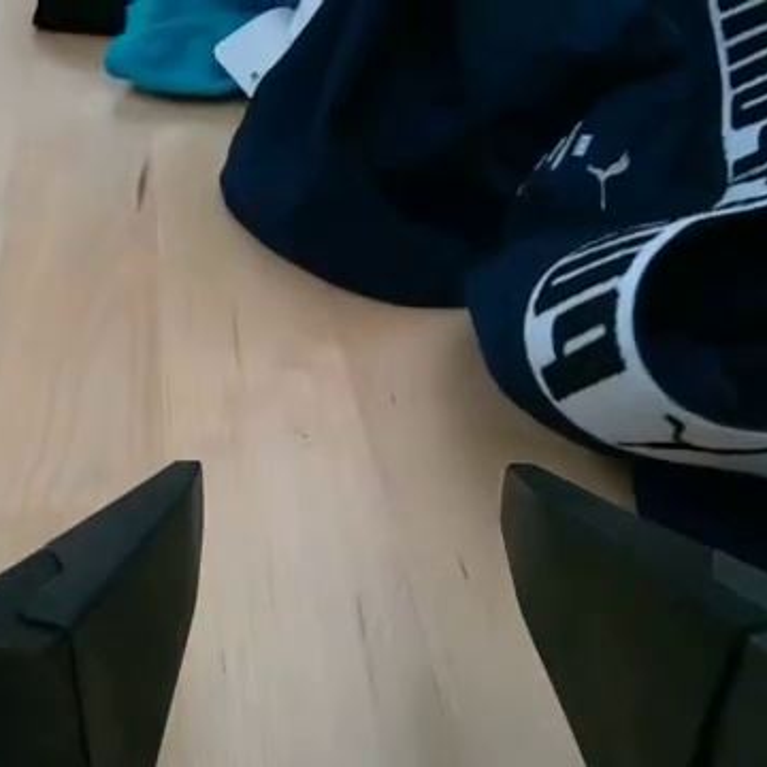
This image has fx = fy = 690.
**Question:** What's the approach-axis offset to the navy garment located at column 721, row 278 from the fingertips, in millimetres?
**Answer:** approximately 53 mm

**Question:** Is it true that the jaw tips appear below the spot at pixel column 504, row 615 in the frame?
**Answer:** no

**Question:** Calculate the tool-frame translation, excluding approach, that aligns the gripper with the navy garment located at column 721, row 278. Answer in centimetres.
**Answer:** right 8.3 cm, up 2.5 cm

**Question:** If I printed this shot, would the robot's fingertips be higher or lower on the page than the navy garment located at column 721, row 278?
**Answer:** lower

